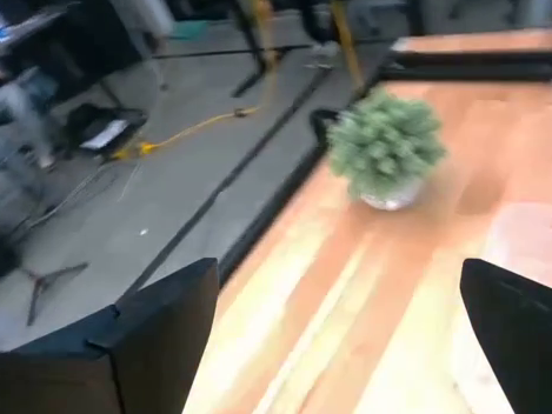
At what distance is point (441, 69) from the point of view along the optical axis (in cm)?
71.3

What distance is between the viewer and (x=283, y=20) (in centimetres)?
426.3

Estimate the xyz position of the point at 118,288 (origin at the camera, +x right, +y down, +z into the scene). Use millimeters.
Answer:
(-846, 441, 2085)

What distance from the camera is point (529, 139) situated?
0.527 meters

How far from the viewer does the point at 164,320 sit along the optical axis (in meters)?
0.075

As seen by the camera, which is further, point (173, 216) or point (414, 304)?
point (173, 216)

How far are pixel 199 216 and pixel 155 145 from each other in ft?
3.950

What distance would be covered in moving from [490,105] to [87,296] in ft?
7.059

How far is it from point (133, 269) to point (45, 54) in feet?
7.817

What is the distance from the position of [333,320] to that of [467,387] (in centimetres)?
15.5

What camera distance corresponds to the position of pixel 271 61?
352.8cm

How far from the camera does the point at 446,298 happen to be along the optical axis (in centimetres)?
41.1

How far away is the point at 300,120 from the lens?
102.42 inches

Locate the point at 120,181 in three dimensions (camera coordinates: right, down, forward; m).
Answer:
(-1.173, -0.191, 2.945)

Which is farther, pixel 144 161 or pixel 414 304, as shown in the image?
pixel 144 161

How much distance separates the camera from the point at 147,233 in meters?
2.338

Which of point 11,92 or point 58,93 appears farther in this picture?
point 58,93

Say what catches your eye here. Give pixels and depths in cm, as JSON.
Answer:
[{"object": "plant", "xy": [388, 147], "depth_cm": 45.0}]
